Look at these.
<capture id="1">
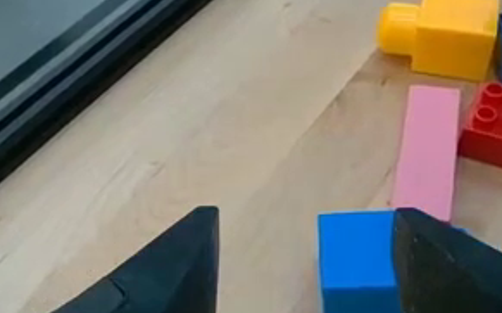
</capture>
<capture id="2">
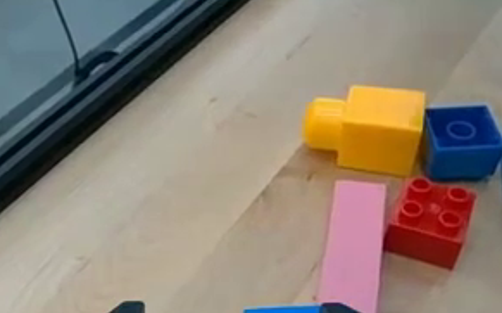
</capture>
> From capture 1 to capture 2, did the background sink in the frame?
yes
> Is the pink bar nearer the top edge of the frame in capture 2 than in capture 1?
no
